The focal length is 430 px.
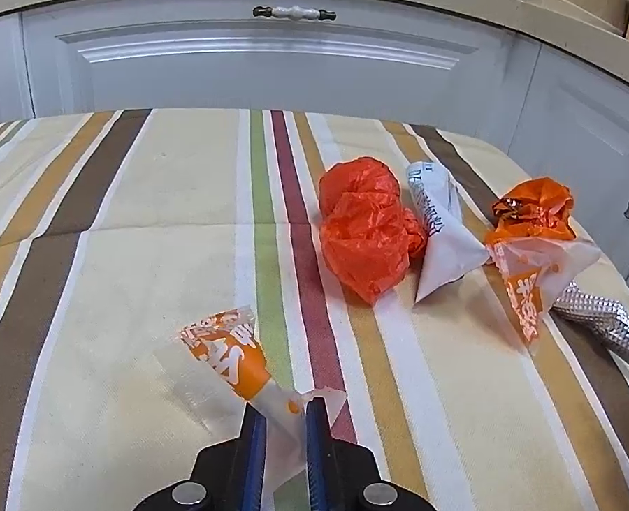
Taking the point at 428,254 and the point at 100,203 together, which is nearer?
the point at 428,254

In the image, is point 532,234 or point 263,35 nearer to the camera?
point 532,234

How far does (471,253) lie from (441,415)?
7.7 cm

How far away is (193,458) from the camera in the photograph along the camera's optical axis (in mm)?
132

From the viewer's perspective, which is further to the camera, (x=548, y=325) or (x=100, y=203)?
(x=100, y=203)

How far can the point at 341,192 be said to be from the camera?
0.707 ft

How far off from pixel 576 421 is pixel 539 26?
2.259 ft

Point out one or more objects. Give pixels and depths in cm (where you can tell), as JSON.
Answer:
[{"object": "striped-cloth bench", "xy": [6, 301], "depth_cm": 17.3}, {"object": "clear orange-printed plastic wrapper", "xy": [241, 368]}]

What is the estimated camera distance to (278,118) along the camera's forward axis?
0.391 meters

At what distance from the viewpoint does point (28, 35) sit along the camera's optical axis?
452 mm

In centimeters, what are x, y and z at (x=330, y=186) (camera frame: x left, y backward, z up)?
(-0.8, -22.5, 3.7)

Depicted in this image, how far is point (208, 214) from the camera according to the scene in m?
0.248

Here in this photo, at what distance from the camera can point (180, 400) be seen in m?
0.149

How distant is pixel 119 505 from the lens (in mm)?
113

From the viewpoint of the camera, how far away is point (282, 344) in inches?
6.99

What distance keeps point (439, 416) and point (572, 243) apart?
0.375 feet

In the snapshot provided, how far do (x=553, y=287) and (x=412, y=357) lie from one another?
0.295 ft

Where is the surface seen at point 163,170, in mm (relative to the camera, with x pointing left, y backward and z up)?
(104, -287, 61)
